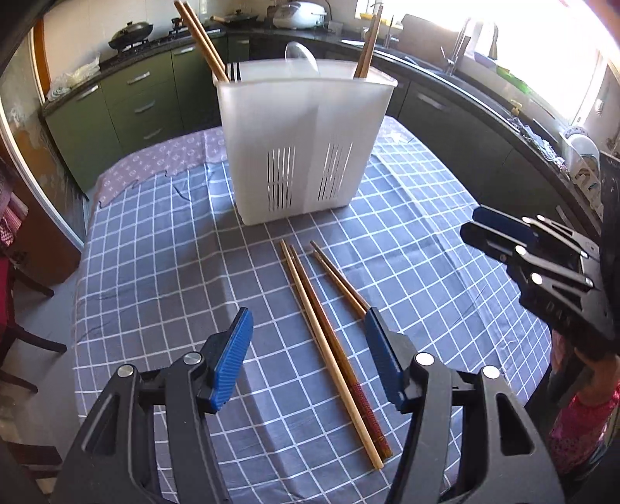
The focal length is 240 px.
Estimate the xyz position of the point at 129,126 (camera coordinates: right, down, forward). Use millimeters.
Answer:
(-1152, -819, 1047)

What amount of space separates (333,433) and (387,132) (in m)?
0.49

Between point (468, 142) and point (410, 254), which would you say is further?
point (468, 142)

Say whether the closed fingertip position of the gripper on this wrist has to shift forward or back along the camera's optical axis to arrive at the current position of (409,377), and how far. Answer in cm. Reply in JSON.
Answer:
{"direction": "back", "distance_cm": 6.5}

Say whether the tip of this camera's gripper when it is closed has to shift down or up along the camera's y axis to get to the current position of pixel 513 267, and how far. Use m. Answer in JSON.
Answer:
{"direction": "up", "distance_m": 0.026}

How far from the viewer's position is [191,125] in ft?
4.69

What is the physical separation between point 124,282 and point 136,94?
1489 mm

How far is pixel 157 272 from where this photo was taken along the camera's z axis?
223 mm

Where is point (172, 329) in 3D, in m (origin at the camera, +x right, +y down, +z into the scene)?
(-0.130, 0.073, 0.195)

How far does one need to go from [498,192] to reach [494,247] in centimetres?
72.2

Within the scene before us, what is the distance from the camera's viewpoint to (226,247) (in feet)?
0.81

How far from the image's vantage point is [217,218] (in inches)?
10.47

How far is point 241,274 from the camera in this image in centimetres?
23.3

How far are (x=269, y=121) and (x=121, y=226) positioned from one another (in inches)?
9.73

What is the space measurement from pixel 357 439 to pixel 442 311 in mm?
163

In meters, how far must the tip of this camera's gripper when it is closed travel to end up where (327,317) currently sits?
0.09

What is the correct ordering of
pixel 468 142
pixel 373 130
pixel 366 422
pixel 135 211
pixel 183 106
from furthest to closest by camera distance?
pixel 183 106
pixel 468 142
pixel 135 211
pixel 373 130
pixel 366 422

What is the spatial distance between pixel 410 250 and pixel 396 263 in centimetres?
3.1

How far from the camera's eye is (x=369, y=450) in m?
0.15

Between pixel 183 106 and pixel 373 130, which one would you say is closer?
pixel 373 130

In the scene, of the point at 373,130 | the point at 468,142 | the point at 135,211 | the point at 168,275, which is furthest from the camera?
the point at 468,142

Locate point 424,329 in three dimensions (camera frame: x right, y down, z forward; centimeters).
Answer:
(12.2, 7.9, 22.1)

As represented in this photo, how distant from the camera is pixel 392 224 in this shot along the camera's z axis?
28.8 cm

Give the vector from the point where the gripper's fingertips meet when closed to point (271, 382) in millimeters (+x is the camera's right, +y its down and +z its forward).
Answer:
(-32, 76, 52)

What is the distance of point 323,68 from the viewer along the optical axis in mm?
177

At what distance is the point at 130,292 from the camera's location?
206mm
